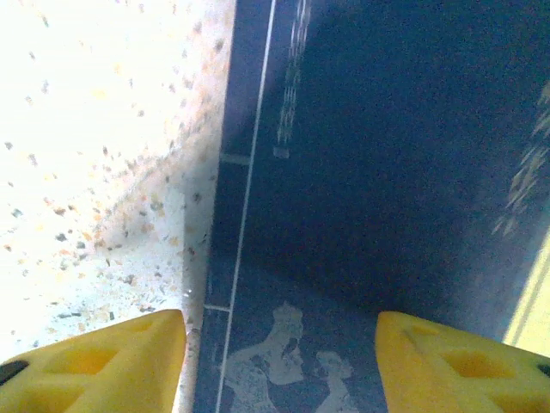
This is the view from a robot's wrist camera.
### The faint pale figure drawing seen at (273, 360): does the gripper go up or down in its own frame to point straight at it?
down

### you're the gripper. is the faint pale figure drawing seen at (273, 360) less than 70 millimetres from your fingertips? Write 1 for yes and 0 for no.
1

